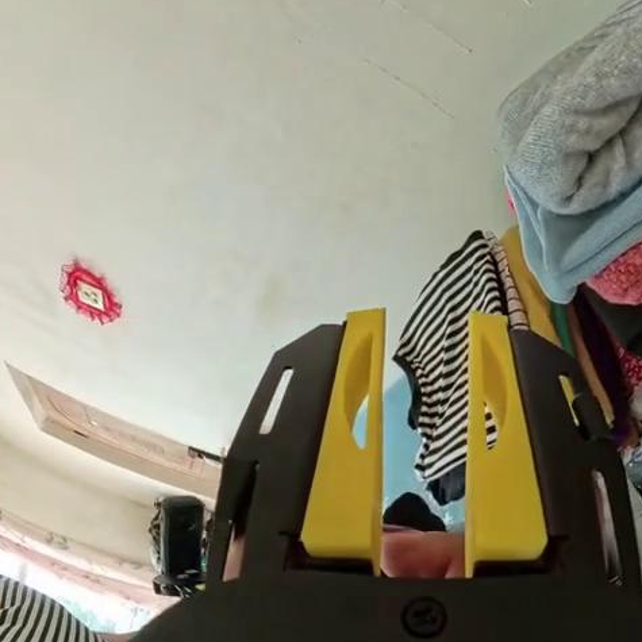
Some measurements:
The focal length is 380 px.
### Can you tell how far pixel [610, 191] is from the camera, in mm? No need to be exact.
227

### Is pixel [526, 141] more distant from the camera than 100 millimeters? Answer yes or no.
yes

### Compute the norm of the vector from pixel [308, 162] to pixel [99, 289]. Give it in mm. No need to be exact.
1056

